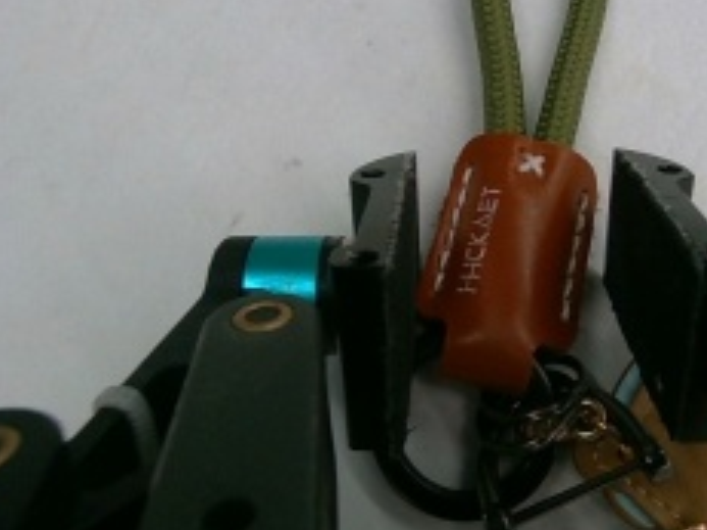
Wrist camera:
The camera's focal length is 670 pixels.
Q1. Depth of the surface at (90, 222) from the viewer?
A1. 11.9 cm.

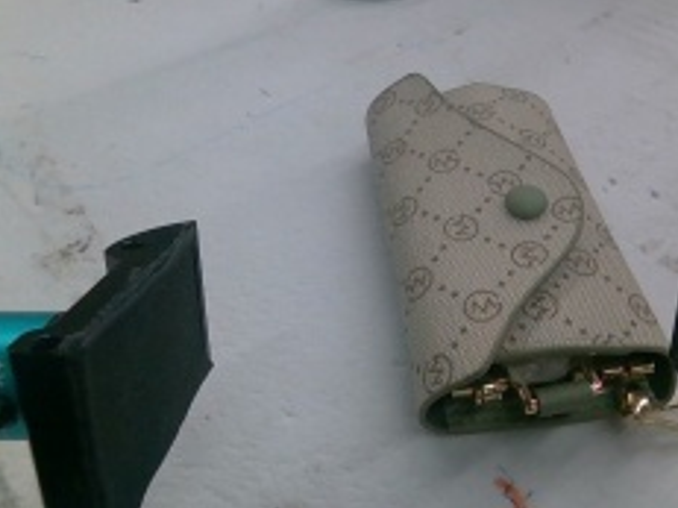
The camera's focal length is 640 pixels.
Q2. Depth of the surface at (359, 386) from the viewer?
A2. 15.7 cm.

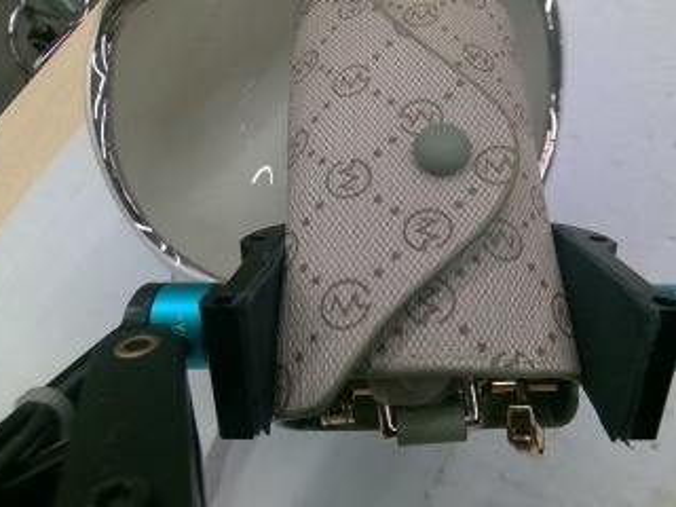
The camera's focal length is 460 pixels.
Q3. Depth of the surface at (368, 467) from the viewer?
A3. 16.9 cm.

